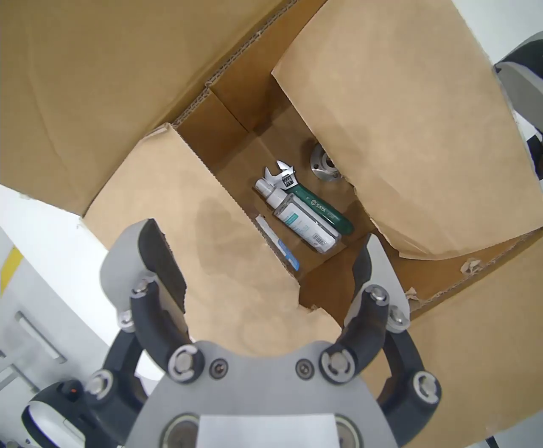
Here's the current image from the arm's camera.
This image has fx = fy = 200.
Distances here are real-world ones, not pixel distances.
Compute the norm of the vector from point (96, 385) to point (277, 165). 10.6 inches.
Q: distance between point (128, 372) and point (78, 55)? 6.8 inches.
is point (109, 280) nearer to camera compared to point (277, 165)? Yes.
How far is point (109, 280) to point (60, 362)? 81.9 inches.
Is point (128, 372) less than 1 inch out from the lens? No.
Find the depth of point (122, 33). 4.3 inches.
